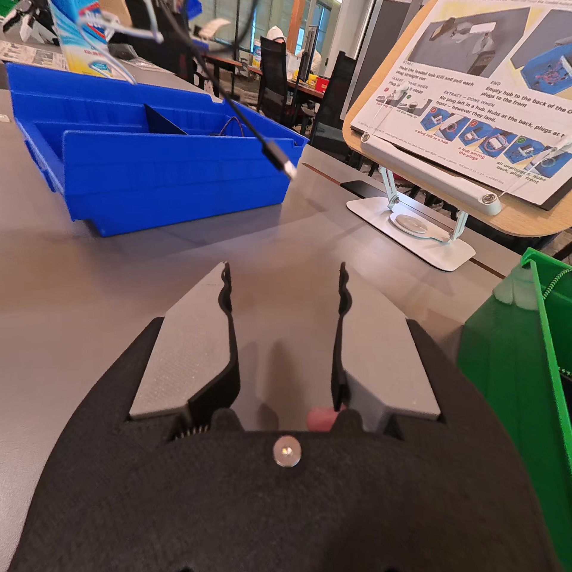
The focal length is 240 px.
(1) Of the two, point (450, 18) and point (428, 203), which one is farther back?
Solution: point (428, 203)
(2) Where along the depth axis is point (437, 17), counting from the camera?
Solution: ~0.341 m
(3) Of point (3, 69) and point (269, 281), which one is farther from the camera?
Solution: point (3, 69)
